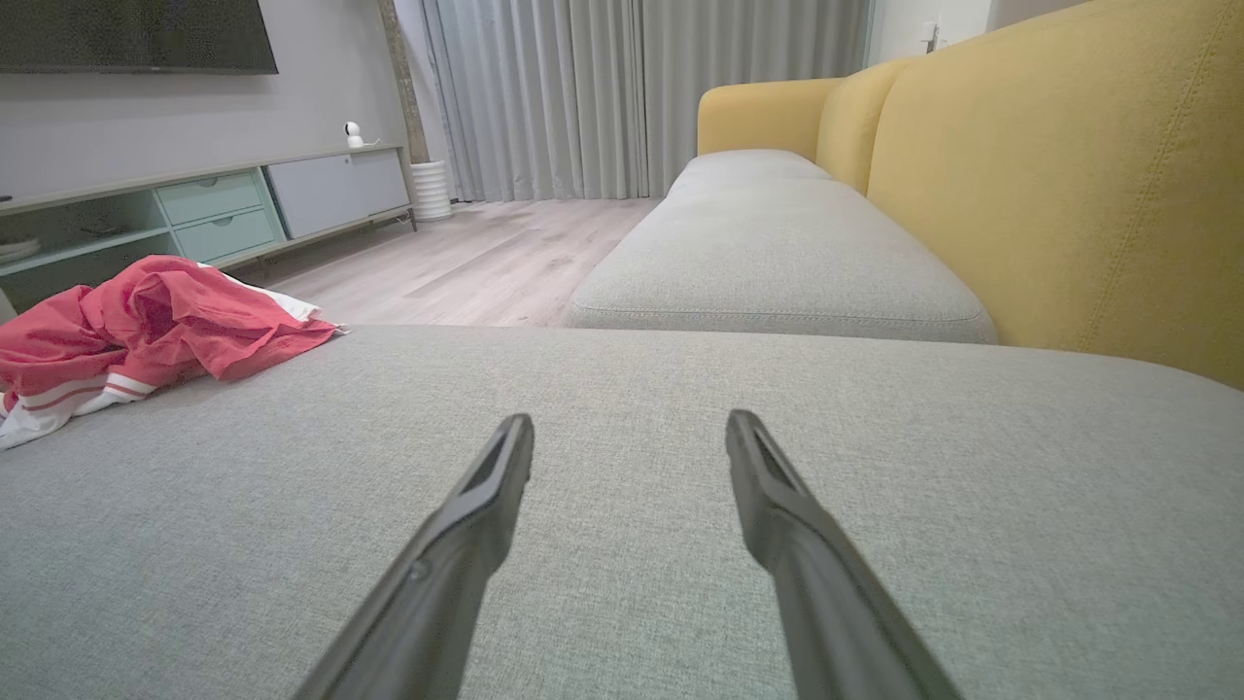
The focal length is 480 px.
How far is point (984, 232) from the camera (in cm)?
66.6
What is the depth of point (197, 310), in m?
0.380
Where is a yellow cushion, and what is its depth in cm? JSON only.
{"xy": [1060, 149], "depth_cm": 51.4}
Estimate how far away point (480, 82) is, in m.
3.503
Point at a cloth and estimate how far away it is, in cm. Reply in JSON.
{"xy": [119, 338], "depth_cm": 36.9}
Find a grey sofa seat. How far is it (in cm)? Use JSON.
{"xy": [1025, 474], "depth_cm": 24.5}
